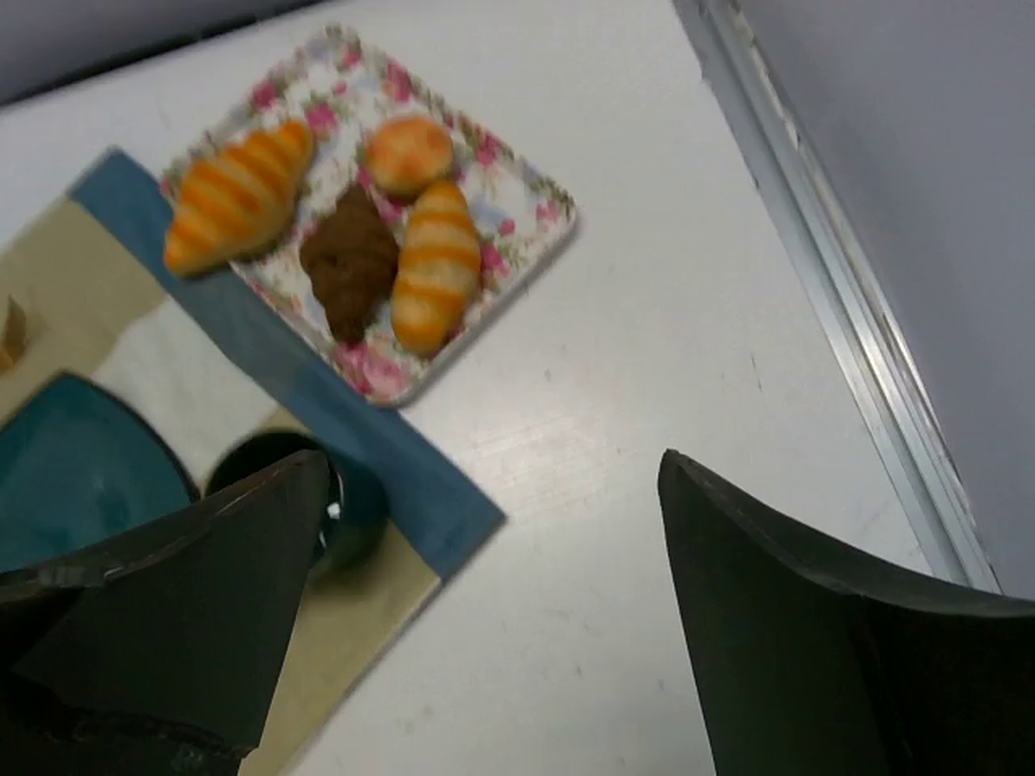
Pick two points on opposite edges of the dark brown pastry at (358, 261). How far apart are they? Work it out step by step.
Real size ~ 6.7 cm
Edge pixels: (311, 283), (396, 245)
Size in the image = sqrt((396 - 311)**2 + (283 - 245)**2) = 93 px
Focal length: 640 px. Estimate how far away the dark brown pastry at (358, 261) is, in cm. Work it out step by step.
Depth = focal length * real size / size in the image = 640 * 6.7 / 93 = 46.1 cm
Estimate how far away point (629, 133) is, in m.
0.49
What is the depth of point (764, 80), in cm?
49.3
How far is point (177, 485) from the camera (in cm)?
44.2
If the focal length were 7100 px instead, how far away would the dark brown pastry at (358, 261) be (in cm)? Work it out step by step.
Depth = focal length * real size / size in the image = 7100 * 6.7 / 93 = 511.5 cm
